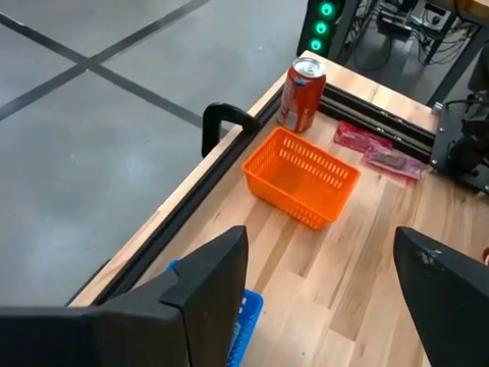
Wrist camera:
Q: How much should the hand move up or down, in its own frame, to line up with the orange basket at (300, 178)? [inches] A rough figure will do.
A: down: 5
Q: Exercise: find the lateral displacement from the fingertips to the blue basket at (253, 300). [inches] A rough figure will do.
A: left: 2
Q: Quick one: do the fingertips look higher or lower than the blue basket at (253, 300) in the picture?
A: higher
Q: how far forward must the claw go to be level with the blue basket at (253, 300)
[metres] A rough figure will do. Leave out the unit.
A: 0.21
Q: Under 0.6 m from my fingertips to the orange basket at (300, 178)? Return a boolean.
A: true
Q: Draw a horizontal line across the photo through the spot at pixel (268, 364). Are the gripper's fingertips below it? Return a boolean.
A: false
